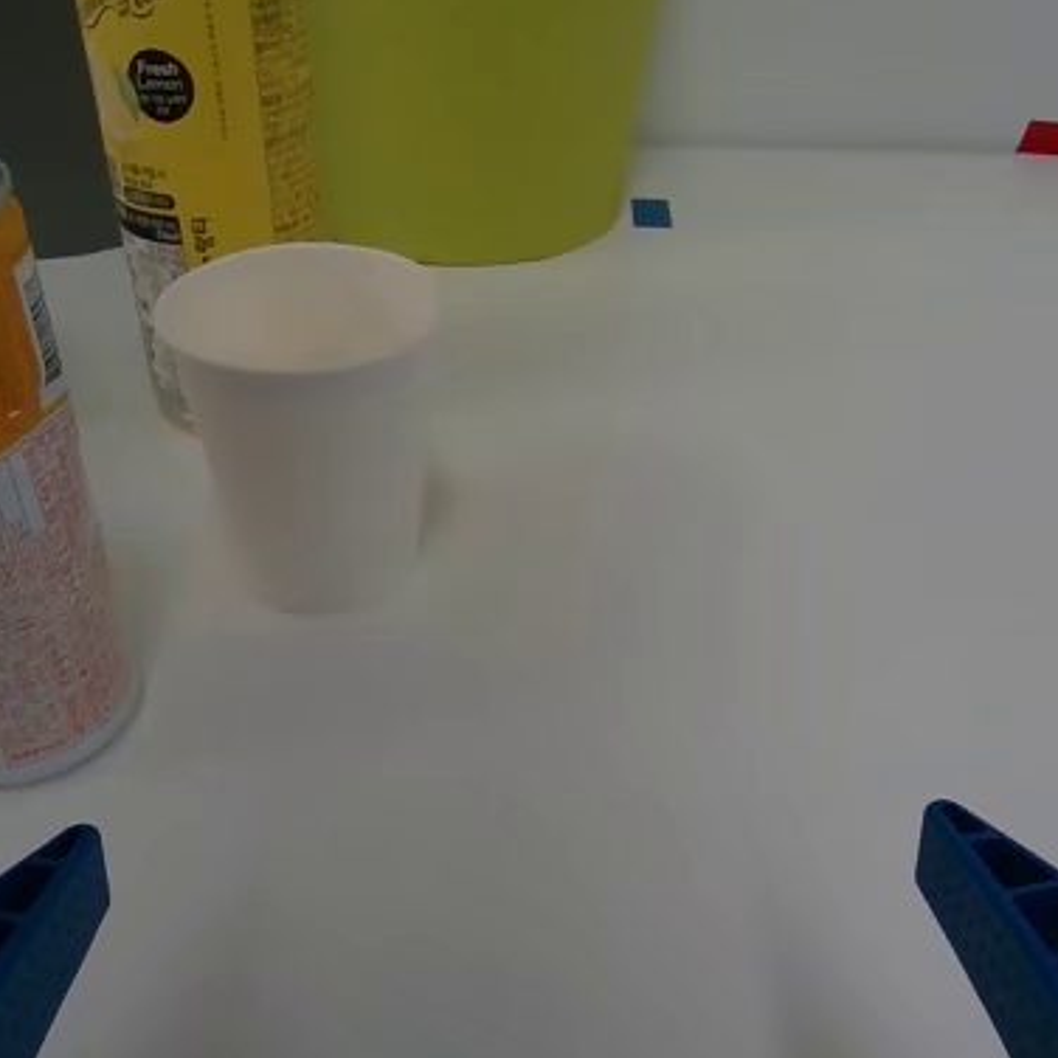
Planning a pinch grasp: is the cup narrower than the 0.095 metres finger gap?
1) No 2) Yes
2)
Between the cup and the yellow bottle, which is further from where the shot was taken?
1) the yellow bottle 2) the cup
1)
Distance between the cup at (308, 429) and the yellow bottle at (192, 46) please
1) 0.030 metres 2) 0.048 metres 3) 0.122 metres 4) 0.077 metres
3)
